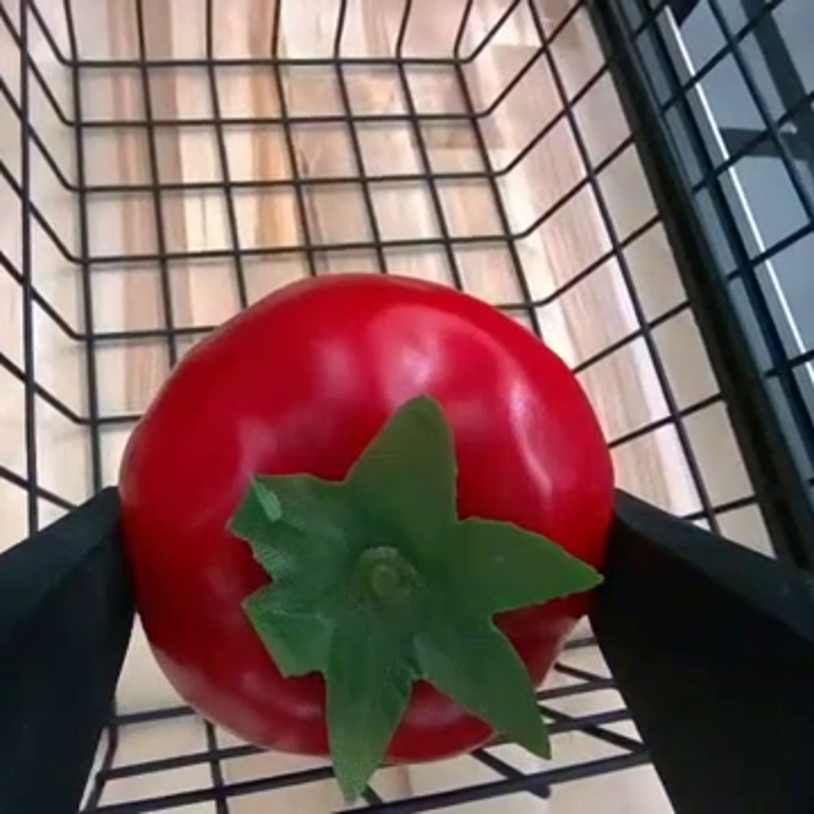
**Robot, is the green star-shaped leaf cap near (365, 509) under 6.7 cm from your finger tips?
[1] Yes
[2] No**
[1] Yes

